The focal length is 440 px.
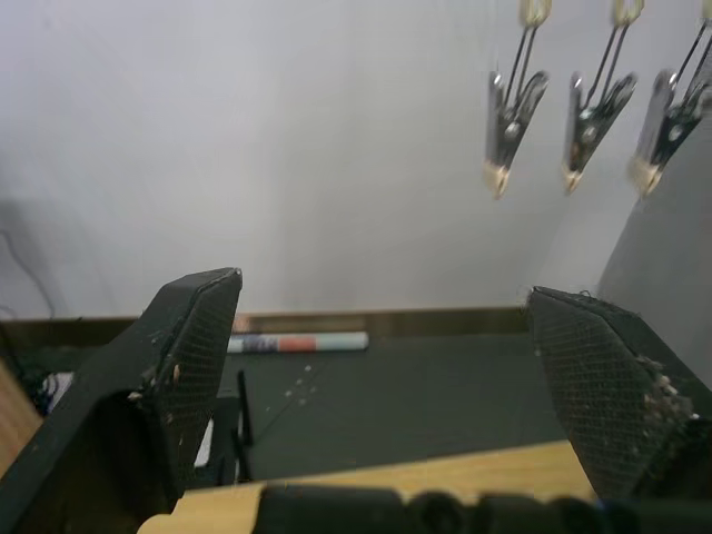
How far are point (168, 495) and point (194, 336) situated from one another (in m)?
0.026

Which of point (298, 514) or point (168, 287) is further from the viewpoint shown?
point (168, 287)

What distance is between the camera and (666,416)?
62 millimetres

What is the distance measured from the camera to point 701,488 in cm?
6.3

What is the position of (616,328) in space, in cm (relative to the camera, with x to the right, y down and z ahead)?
(4.5, 1.1, 7.5)

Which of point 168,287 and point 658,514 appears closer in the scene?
point 658,514

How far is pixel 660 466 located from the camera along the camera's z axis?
0.064 meters

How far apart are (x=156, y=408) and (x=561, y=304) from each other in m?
0.079

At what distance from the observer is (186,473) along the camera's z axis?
7.2cm

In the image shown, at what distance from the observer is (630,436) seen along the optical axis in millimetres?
69

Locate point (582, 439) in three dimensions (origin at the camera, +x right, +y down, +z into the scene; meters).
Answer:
(0.043, 0.033, 0.081)

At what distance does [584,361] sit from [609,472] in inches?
0.75

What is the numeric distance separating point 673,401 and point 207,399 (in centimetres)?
7.5

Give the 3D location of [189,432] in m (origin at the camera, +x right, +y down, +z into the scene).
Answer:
(-0.027, 0.028, 0.072)

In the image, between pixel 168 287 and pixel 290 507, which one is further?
pixel 168 287

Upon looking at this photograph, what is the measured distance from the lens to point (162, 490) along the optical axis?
2.75 inches

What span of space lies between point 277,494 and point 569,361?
0.063m

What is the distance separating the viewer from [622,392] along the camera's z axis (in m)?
0.070

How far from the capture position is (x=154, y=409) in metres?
0.063

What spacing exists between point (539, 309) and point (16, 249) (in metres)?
1.124

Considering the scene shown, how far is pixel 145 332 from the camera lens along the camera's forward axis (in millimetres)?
69
